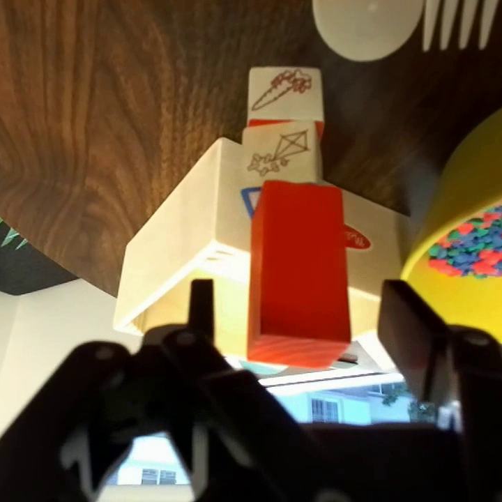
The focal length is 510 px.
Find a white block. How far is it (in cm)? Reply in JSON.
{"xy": [284, 86], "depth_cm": 20.9}
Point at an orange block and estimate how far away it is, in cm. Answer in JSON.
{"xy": [300, 326], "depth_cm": 15.7}
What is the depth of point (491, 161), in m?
0.192
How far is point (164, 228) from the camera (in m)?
0.292
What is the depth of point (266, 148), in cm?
19.5
